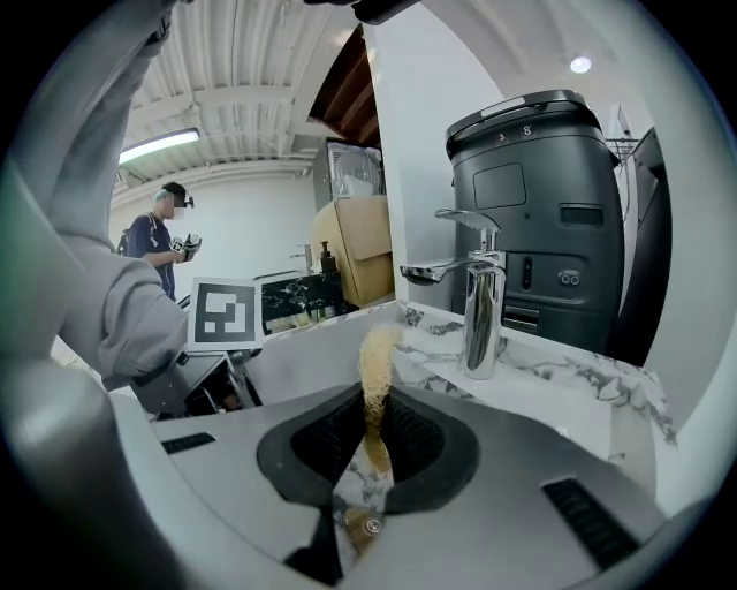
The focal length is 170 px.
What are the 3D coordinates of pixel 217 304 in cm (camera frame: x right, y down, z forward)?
(-13.6, 0.6, 12.2)

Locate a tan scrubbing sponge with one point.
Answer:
[374,369]

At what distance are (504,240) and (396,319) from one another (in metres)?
0.405

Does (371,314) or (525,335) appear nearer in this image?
(525,335)

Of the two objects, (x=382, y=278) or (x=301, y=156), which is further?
(x=301, y=156)

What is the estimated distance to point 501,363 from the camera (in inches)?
7.81

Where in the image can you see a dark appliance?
(536, 207)

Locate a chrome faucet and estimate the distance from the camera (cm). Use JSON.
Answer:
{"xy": [484, 300], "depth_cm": 16.7}

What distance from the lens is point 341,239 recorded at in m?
0.706

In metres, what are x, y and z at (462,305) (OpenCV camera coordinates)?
(0.342, 0.032, 0.612)

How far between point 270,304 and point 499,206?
0.882m

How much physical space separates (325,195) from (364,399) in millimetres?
1857

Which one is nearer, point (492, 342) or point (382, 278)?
point (492, 342)

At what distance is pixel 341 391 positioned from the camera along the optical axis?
0.093 metres

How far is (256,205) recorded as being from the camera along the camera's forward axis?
2589mm

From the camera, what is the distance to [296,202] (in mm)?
2922

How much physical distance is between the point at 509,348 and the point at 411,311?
0.192 metres

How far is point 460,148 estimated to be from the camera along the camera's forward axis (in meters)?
0.457

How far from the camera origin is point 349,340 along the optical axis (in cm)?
32.5

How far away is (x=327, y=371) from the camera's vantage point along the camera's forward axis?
0.313 metres
